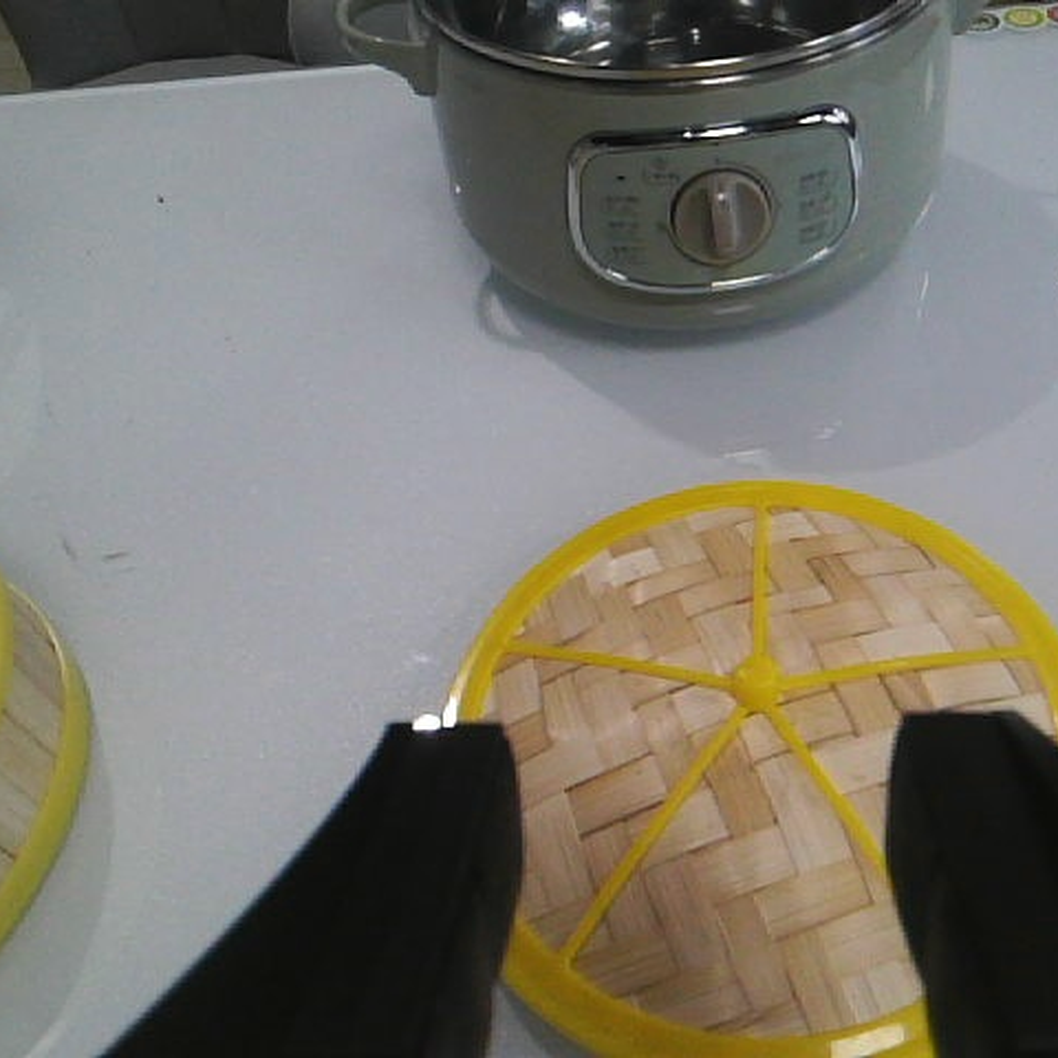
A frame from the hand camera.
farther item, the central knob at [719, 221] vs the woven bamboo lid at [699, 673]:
the central knob
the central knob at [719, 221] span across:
4.0 centimeters
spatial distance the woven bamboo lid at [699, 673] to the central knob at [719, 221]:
18.7 centimeters
